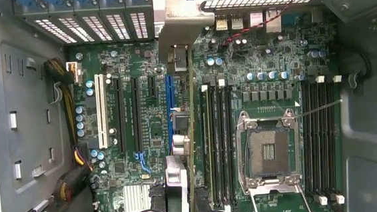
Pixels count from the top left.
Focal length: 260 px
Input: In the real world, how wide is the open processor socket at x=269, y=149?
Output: 0.076 m
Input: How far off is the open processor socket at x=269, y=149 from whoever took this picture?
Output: 0.318 m
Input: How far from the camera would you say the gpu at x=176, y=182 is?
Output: 0.138 m
